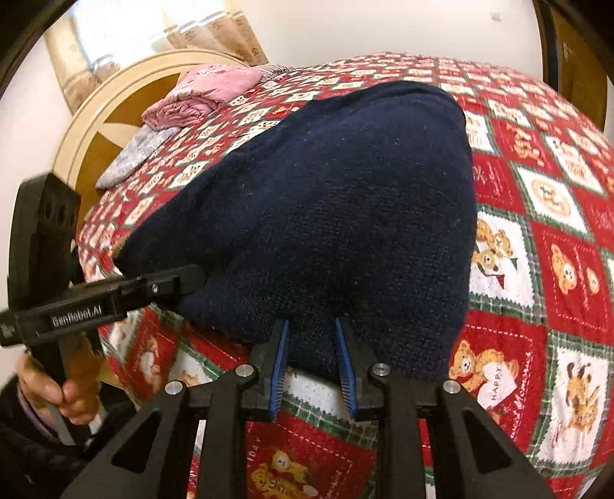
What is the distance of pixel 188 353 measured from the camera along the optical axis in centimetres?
17.2

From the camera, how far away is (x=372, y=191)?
119 mm

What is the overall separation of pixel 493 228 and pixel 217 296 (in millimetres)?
212

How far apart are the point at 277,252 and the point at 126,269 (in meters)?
0.125

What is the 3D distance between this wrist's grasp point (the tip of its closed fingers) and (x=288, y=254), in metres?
0.044

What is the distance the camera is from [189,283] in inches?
5.83

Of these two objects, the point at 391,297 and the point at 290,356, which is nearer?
the point at 391,297

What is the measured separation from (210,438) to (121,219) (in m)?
0.587

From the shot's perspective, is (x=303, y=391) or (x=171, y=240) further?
(x=171, y=240)

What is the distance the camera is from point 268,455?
11.0 centimetres

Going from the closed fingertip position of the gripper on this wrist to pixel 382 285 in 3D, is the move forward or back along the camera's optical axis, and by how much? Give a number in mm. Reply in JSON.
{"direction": "back", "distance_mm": 27}

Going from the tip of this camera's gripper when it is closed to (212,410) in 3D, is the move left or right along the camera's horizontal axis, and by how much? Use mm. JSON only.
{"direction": "left", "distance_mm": 30}

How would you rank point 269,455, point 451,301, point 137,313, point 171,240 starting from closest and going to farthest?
point 451,301
point 269,455
point 171,240
point 137,313

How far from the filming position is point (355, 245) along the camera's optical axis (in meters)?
0.113

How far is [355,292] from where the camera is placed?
4.41 inches

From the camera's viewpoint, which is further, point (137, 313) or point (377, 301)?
point (137, 313)

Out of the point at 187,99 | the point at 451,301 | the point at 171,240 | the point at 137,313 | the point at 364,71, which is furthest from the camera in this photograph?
the point at 187,99

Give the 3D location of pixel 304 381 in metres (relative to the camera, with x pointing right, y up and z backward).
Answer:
(-0.003, -0.072, -0.132)

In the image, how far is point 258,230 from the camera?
138 mm

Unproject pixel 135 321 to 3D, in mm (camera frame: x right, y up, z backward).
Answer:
(-210, -69, -222)

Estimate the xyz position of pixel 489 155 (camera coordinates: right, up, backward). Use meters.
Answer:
(0.208, 0.126, -0.193)

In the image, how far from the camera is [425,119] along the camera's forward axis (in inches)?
5.13

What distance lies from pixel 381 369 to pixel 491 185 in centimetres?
21.0

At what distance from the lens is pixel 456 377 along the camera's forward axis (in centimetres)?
10.3

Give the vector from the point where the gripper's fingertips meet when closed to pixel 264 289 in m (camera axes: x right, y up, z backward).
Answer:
(-0.027, 0.022, -0.007)

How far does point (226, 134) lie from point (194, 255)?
1.543 ft

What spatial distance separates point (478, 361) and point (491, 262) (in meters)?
0.071
